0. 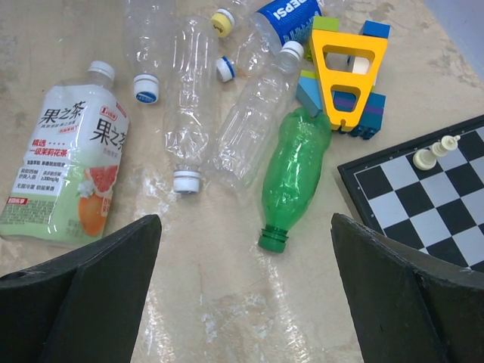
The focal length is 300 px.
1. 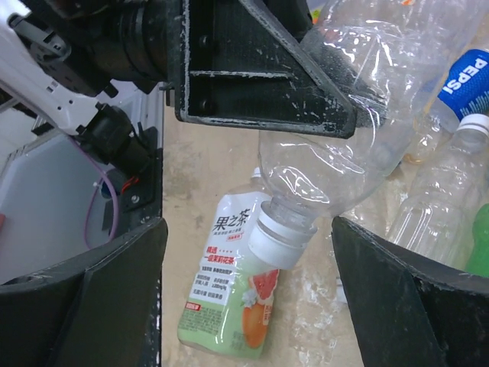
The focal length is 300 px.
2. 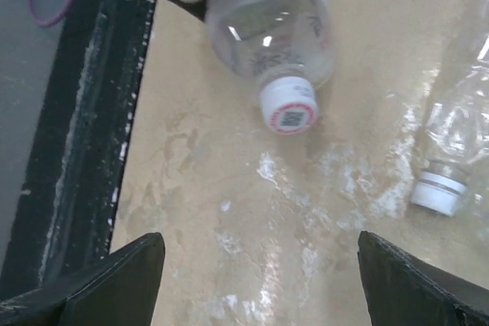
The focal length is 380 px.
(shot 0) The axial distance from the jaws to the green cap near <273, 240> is 7.7 cm.
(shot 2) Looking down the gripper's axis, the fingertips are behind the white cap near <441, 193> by 7.9 cm.
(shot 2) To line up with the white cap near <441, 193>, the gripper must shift right.
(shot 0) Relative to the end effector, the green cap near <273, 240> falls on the right.
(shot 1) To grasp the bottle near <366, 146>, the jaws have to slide right.
